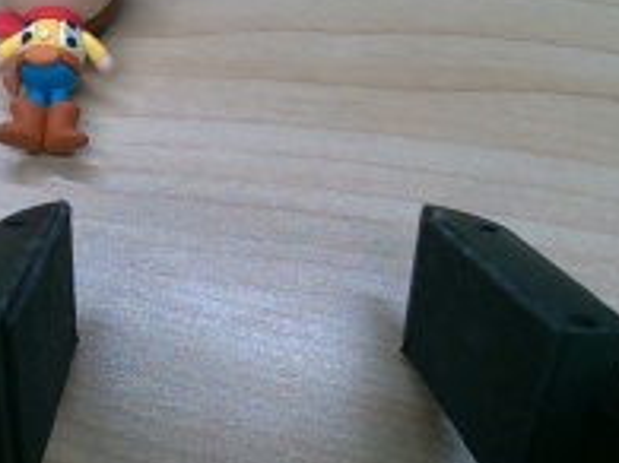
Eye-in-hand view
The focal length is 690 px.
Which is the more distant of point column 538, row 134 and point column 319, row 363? point column 538, row 134
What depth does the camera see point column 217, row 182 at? approx. 4.8 in
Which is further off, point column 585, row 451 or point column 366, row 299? point column 366, row 299
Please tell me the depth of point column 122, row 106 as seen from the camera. approx. 5.0 in
